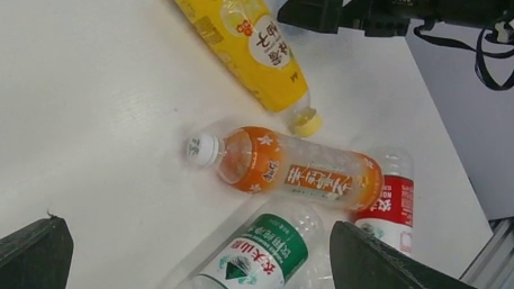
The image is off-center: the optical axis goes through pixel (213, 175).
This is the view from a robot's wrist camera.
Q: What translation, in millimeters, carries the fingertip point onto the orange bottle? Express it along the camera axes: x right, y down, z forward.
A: (51, -29, 293)
